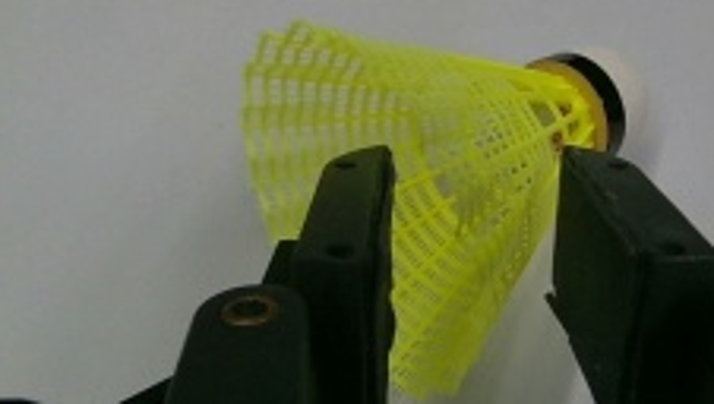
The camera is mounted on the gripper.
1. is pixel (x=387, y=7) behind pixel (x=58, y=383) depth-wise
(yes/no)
Yes
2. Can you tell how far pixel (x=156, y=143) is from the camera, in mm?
164mm
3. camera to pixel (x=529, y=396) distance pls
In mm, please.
129mm
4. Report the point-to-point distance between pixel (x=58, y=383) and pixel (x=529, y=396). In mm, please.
90mm
